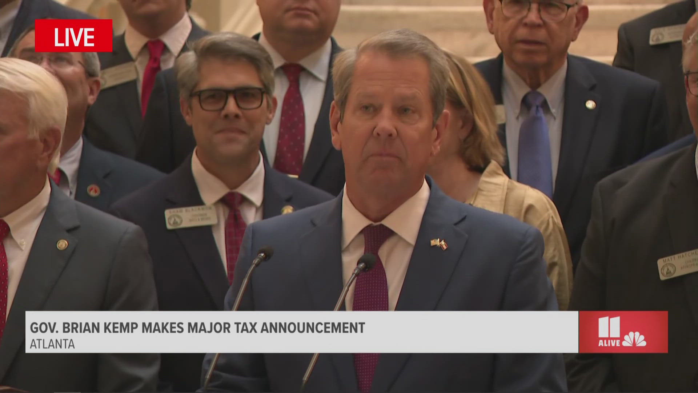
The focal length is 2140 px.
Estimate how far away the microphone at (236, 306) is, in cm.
487.9
